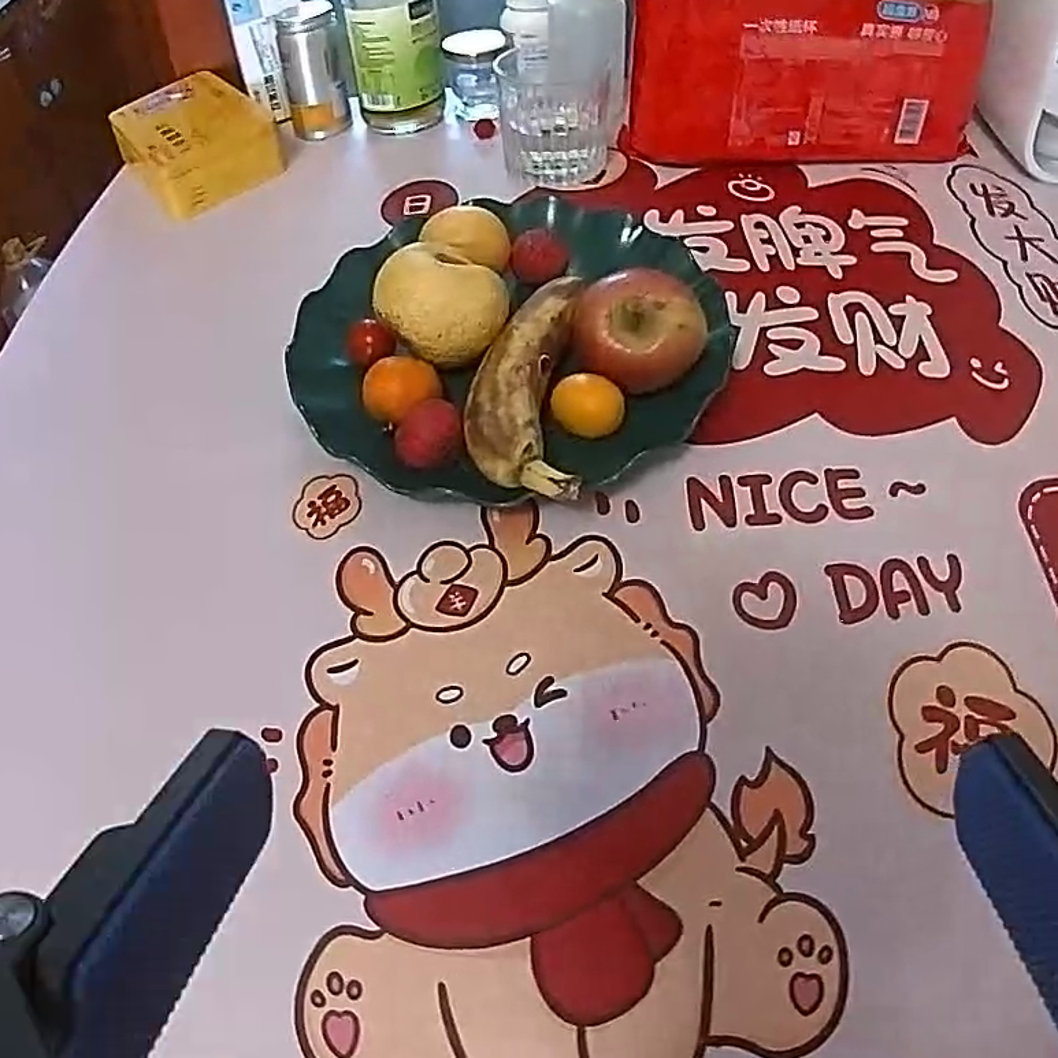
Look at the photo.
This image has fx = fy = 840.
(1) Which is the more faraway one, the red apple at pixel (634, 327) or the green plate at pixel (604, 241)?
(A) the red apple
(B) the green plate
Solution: (B) the green plate
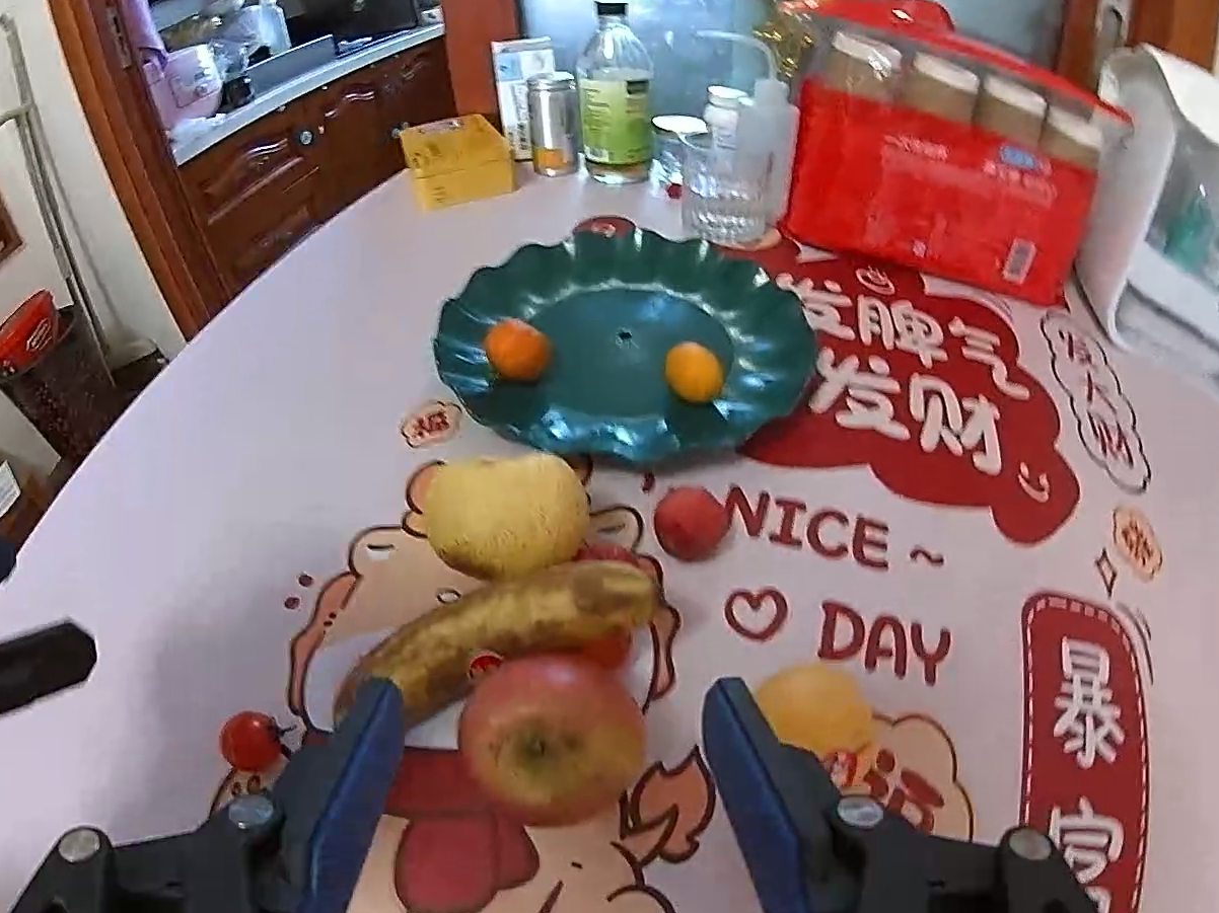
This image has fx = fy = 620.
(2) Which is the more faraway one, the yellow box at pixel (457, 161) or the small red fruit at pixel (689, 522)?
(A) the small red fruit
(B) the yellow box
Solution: (B) the yellow box
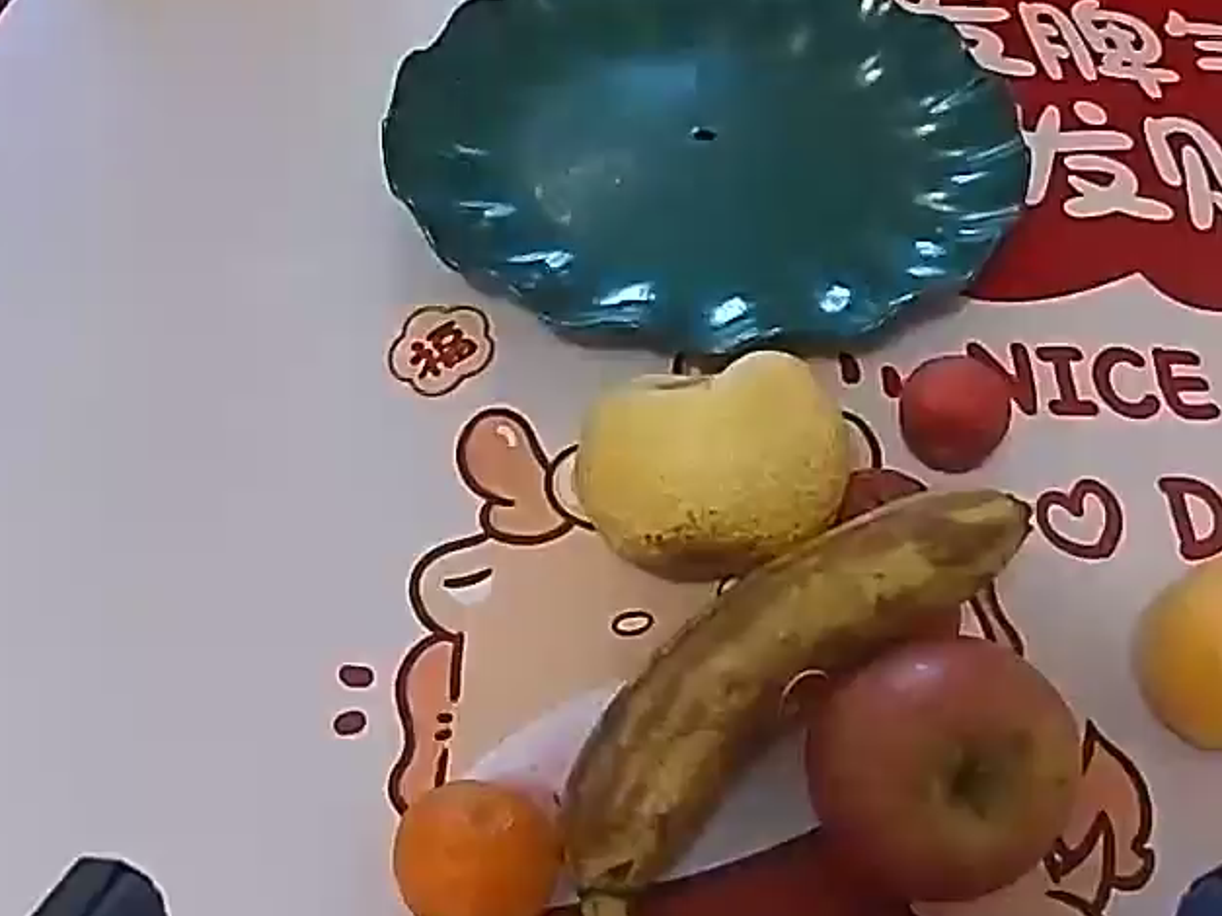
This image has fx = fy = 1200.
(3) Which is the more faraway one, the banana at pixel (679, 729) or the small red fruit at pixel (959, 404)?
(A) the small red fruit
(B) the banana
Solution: (A) the small red fruit
